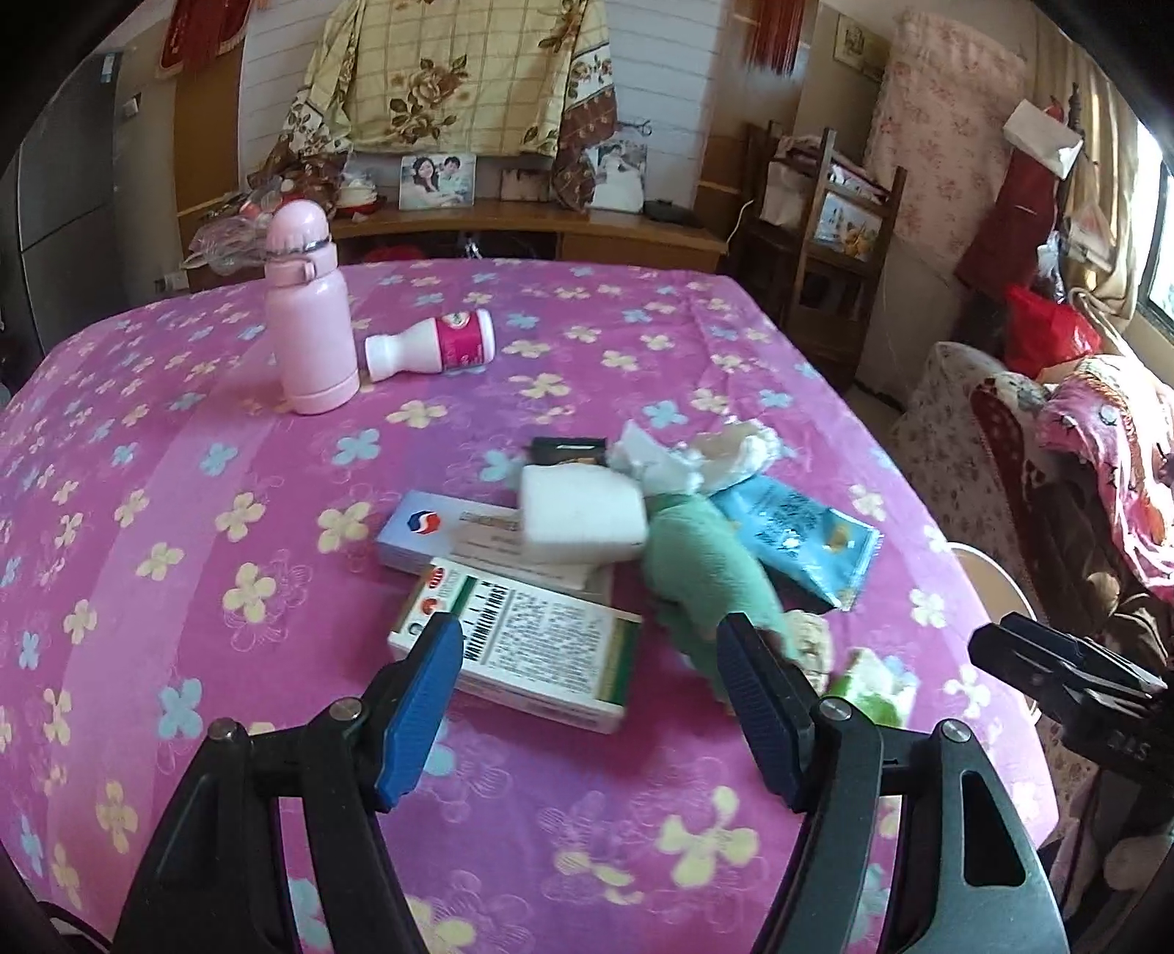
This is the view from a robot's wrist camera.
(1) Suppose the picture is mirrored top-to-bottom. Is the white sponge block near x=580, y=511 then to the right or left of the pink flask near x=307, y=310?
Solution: right
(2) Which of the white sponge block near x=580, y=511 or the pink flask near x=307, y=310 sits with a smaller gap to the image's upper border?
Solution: the pink flask
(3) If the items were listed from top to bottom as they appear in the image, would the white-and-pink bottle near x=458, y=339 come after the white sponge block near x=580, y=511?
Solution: no
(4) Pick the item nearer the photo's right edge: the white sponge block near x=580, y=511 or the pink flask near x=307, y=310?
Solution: the white sponge block
